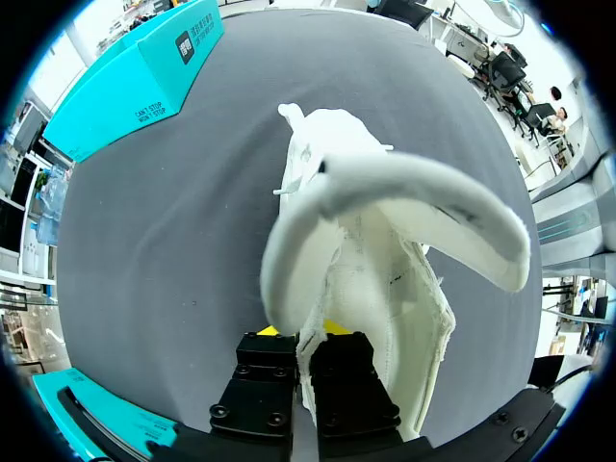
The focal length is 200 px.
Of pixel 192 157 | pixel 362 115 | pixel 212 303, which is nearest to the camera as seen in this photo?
pixel 212 303

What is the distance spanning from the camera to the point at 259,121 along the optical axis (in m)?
0.21

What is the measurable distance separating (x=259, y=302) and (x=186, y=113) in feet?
0.88

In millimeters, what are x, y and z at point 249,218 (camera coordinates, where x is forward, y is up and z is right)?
(183, 17, -52)

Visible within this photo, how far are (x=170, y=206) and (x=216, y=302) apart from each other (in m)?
0.11

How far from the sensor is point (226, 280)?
0.17 meters

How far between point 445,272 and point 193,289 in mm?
258

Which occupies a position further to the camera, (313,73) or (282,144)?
(313,73)

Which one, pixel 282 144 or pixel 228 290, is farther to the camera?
pixel 282 144

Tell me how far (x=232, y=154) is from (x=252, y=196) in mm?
58

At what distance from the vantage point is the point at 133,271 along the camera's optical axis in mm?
164

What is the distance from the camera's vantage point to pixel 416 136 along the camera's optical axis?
0.715 feet

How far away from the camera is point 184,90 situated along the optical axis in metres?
0.21

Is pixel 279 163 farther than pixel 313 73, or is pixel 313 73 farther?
pixel 313 73

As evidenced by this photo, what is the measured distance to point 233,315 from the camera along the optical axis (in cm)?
16.4

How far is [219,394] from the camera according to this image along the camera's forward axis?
0.14 m

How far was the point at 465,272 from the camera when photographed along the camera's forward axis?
0.601 feet

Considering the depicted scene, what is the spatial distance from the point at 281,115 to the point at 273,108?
1.8cm

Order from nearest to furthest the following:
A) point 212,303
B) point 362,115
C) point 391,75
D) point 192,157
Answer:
point 212,303 < point 192,157 < point 362,115 < point 391,75

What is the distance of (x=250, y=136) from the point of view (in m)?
0.20

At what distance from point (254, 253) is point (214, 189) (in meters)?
0.08

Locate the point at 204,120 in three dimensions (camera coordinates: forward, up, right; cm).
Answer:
(20.7, 14.8, -13.0)

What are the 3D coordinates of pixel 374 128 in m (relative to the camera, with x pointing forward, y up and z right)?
(0.215, 0.132, 0.084)
